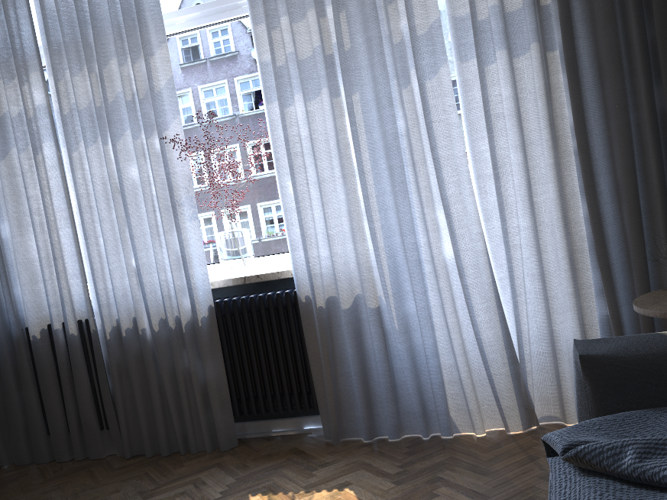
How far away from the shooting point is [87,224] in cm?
342

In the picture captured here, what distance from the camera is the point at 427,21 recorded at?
291 centimetres

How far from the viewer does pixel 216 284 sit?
11.3 feet

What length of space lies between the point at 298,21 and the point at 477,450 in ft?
6.61

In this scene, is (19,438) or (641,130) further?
(19,438)

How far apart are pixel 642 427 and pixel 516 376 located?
4.48ft

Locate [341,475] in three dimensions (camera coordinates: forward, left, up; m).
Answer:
(2.77, -0.03, -0.93)

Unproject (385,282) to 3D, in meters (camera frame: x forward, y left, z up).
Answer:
(3.03, -0.23, -0.15)

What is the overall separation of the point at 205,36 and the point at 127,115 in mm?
650

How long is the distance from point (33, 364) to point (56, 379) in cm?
15

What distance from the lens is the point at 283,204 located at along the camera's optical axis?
10.4 ft

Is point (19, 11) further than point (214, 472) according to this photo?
Yes

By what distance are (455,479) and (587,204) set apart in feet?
4.07

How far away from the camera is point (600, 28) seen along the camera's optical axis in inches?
108

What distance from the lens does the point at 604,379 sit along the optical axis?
175 centimetres

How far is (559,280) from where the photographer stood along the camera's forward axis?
2861mm

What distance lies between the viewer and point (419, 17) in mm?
2895

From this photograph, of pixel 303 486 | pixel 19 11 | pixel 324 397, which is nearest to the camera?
pixel 303 486

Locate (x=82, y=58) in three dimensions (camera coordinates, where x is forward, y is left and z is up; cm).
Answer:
(339, 123, 94)

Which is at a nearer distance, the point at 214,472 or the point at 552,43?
the point at 552,43

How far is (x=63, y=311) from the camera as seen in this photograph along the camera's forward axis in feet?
11.5

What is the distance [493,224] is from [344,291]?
729mm

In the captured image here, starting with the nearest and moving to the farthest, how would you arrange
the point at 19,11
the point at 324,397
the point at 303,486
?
the point at 303,486, the point at 324,397, the point at 19,11
